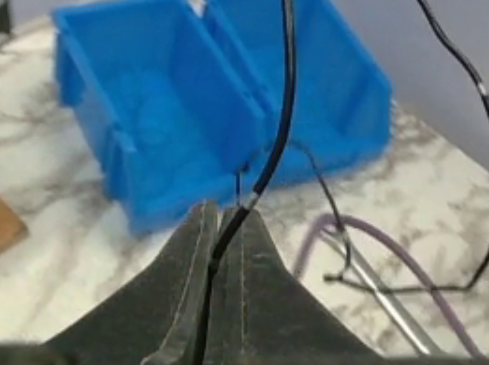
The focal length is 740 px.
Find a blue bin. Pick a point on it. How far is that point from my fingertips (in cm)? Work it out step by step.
Where the fingertips would meet: pixel (226, 225), depth ≈ 14.9 cm
Blue bin: pixel (171, 122), depth ≈ 84.8 cm
Ahead = object depth - fingertip depth = 84.8 - 14.9 = 69.9 cm
Right of the fingertips ≈ -9.3 cm
Down from the fingertips ≈ -3.0 cm
Total distance = √(ahead² + right² + down²) = √(69.9² + (-9.3)² + (-3.0)²) = 70.6 cm
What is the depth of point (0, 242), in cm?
69.1
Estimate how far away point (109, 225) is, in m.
0.746
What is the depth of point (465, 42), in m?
0.884
